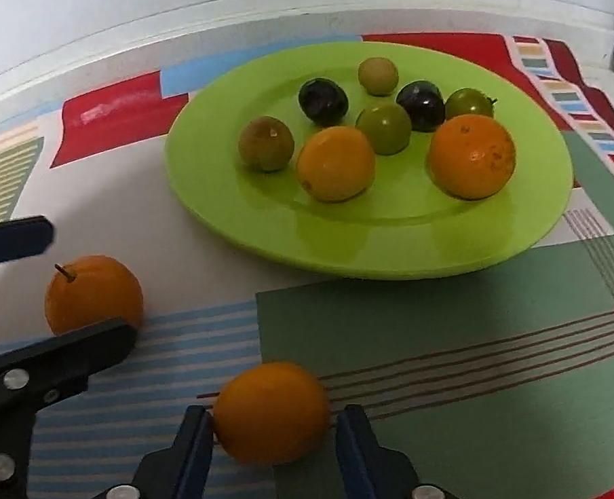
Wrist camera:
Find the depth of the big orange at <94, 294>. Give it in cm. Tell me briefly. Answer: Close to 13.4 centimeters.
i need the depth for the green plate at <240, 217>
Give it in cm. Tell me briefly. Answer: 17.3 centimeters from the camera.
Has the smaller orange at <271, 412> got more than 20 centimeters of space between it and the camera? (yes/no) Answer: No.
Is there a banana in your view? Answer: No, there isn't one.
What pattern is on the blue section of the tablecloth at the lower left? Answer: It has horizontal stripes.
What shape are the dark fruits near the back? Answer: They are roundish, like small balls.
